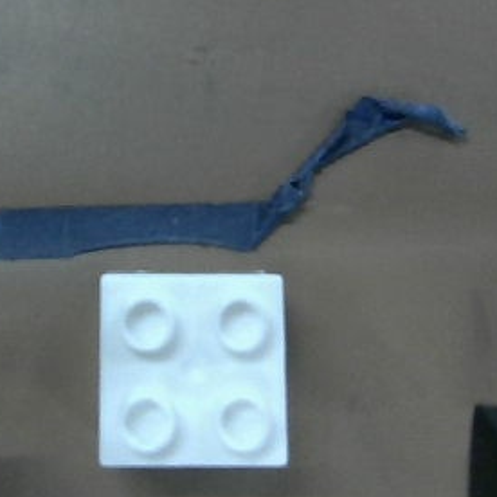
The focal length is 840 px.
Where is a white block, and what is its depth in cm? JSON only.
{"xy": [191, 384], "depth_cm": 14.1}
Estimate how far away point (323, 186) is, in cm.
16.8
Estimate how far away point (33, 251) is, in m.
0.165
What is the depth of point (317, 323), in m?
0.163
